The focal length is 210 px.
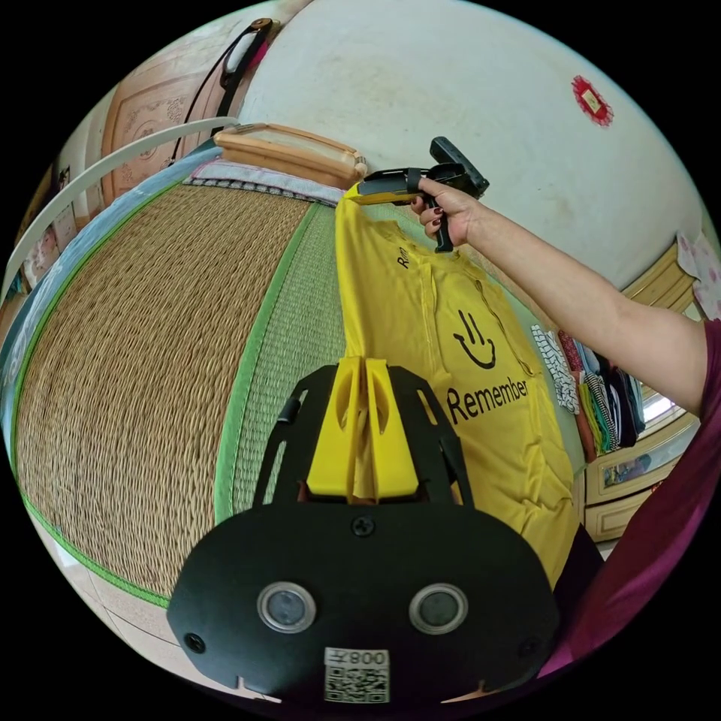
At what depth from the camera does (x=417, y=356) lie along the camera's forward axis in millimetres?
490

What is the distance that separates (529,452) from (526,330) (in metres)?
0.911

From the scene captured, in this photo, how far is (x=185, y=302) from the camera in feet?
0.929

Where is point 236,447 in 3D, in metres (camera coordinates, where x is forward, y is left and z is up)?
(0.244, 0.174, -0.108)

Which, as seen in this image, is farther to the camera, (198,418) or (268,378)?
(268,378)

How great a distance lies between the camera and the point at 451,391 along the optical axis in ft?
1.633

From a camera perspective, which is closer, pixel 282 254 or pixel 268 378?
pixel 268 378

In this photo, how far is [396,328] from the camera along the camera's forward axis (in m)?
0.484

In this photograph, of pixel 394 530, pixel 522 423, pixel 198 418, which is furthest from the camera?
pixel 522 423

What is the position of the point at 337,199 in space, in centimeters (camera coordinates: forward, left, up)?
(60.7, 9.5, 59.9)

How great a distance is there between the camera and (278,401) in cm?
30.0

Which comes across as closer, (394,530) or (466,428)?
(394,530)

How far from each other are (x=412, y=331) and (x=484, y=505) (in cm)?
46.3

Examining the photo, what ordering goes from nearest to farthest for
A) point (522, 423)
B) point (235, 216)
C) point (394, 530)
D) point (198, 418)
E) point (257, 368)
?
point (394, 530)
point (198, 418)
point (257, 368)
point (235, 216)
point (522, 423)

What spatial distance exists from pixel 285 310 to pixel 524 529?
2.662ft

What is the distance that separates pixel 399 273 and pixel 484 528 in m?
0.637

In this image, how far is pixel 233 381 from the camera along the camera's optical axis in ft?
0.929

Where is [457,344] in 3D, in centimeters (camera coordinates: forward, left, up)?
(59.8, -28.0, 7.1)

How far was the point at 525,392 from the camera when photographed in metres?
0.710

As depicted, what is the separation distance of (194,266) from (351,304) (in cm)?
34.1

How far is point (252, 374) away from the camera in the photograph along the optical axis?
29.7 centimetres

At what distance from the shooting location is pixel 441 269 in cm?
76.5

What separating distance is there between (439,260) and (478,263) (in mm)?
553
